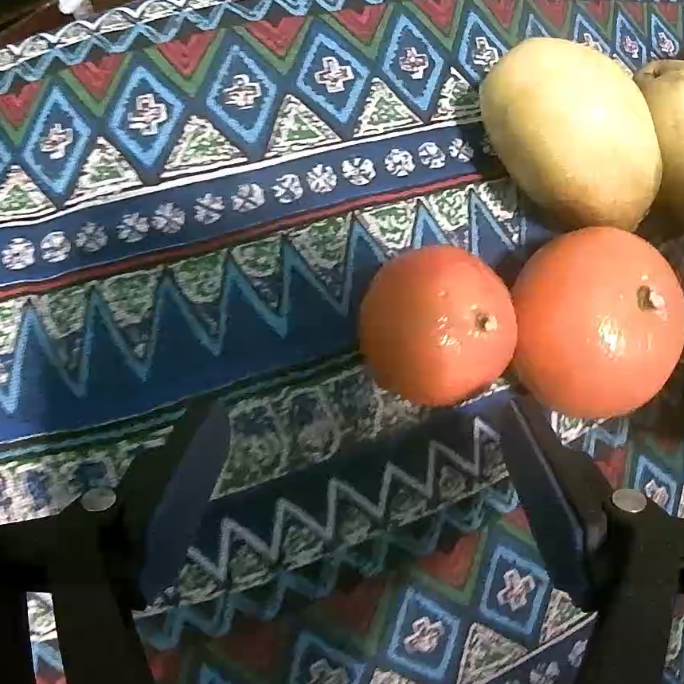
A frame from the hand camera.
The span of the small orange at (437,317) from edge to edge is 4.5 cm.
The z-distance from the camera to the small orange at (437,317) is 12.7 cm.
